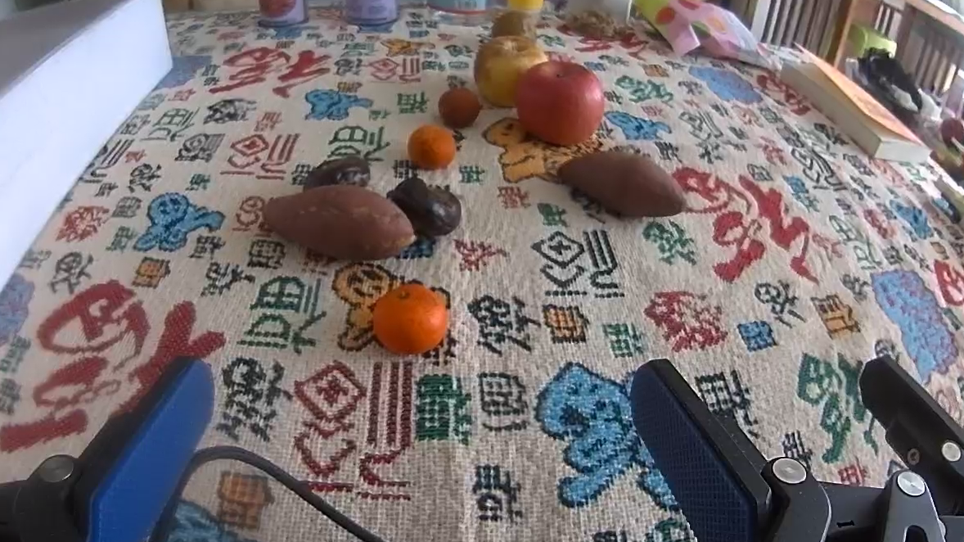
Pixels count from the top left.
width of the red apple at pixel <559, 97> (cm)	6.6
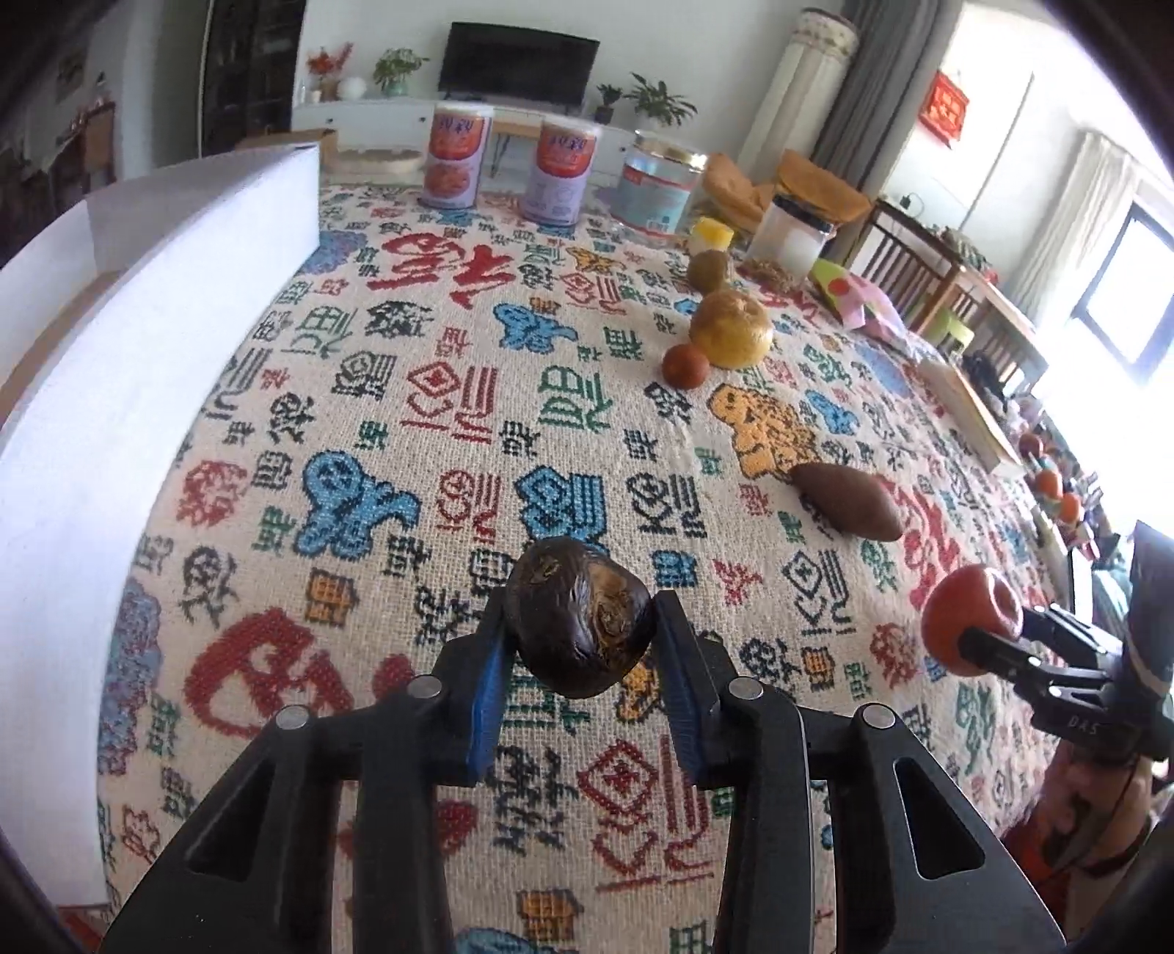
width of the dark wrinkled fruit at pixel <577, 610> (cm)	3.7
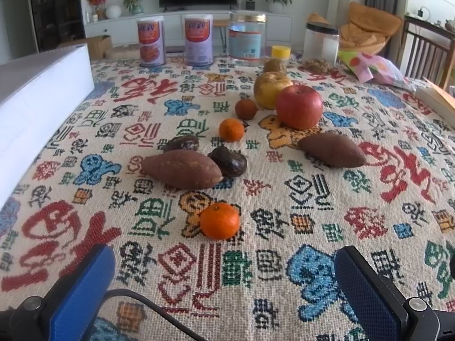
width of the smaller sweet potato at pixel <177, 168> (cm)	3.8
